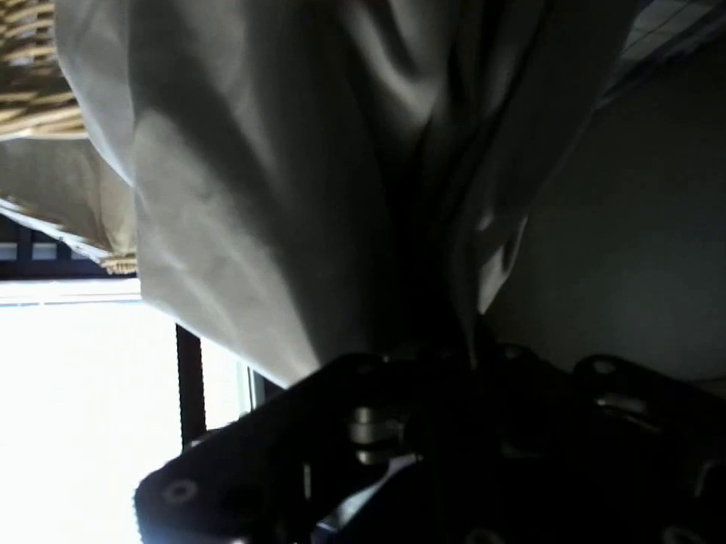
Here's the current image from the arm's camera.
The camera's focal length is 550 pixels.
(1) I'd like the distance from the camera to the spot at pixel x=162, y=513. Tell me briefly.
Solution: Close to 3.2 inches.
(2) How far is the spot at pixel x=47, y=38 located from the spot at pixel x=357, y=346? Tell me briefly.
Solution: My estimate is 10.9 inches.
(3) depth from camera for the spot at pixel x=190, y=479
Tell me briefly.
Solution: Depth: 3.4 inches.
